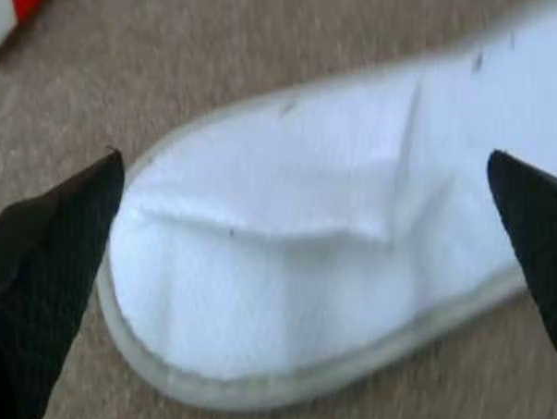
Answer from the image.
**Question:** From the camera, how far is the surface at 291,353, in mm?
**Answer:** 164 mm, roughly.

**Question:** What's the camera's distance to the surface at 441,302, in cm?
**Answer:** It's about 16.2 cm away.

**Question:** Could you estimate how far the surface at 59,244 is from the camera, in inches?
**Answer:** It's roughly 3.6 in from the lens.

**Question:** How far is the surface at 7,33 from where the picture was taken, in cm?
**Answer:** Approximately 26.6 cm.

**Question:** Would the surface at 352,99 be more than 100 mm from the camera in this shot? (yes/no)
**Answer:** yes

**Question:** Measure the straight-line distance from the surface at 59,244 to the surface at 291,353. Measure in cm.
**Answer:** It comes to 9.4 cm.

